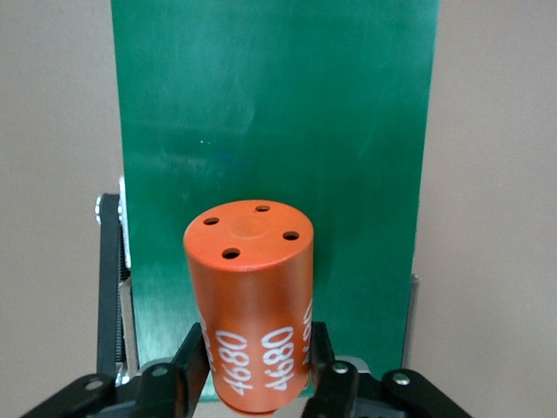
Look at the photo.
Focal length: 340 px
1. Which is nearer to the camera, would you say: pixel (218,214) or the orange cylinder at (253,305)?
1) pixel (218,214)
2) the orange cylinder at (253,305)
2) the orange cylinder at (253,305)
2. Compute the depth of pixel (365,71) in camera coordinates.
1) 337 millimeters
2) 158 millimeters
2) 158 millimeters
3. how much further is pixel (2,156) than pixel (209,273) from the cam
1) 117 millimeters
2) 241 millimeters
1) 117 millimeters
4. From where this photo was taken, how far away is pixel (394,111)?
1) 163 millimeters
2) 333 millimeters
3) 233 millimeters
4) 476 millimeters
1) 163 millimeters
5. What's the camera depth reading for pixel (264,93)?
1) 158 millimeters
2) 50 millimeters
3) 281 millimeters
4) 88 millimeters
1) 158 millimeters
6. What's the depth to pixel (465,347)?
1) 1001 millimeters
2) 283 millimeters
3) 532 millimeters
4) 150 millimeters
2) 283 millimeters
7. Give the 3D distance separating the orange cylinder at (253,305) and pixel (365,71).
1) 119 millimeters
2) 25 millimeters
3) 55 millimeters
1) 119 millimeters
